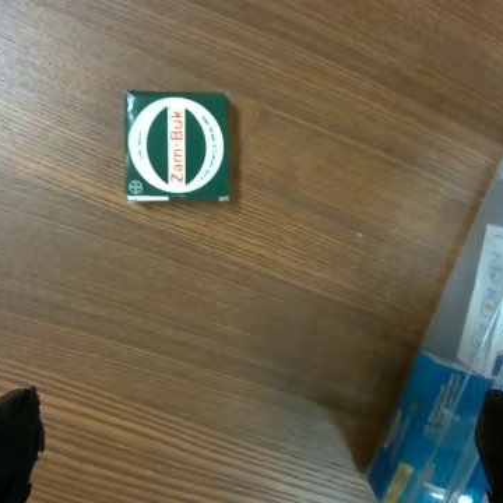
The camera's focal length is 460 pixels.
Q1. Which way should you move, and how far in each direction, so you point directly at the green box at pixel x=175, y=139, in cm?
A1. left: 5.2, up: 1.2

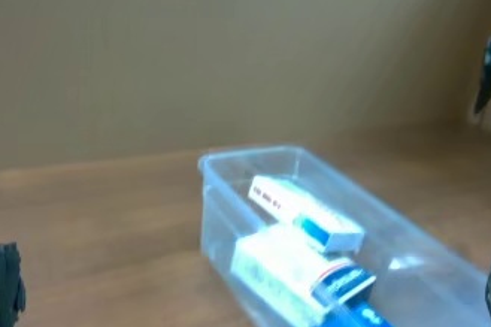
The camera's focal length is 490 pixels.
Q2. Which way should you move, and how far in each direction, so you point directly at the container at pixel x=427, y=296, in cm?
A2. right: 13.9, down: 24.6

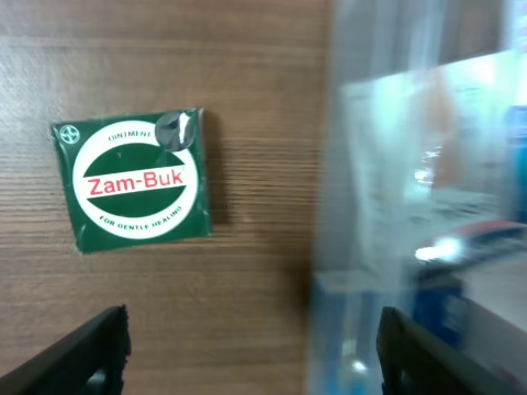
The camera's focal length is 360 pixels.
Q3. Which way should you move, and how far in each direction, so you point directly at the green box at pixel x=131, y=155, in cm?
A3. left: 5.5, up: 1.9

